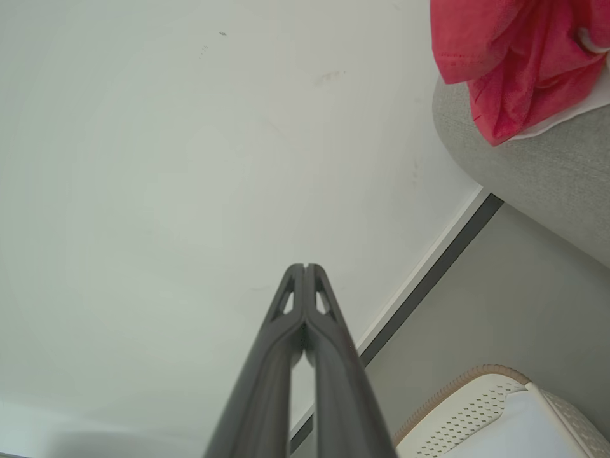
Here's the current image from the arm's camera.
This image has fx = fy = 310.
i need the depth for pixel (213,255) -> ~0.621 m
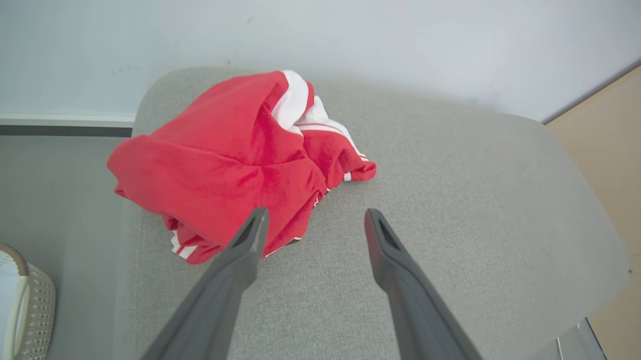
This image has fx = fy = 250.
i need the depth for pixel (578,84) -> ~0.575 m
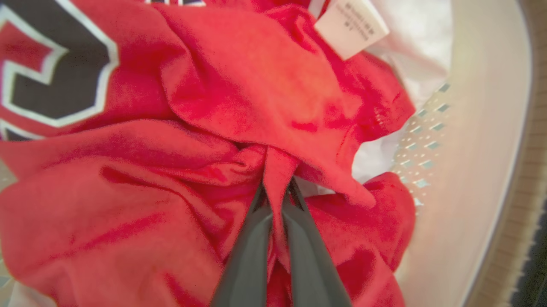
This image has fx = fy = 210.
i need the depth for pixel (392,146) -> ~0.264 m
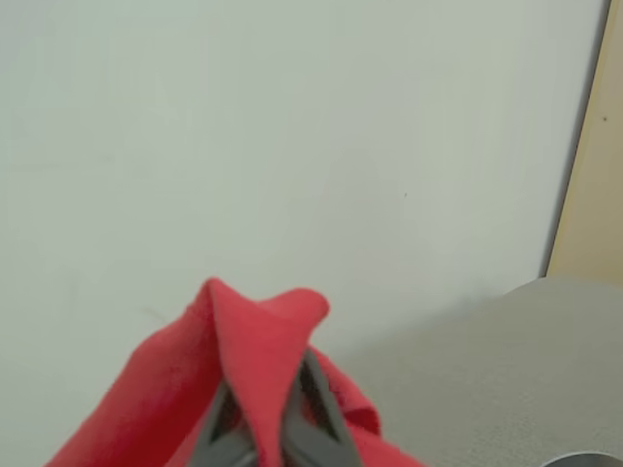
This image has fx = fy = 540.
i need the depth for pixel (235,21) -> ~0.650 m
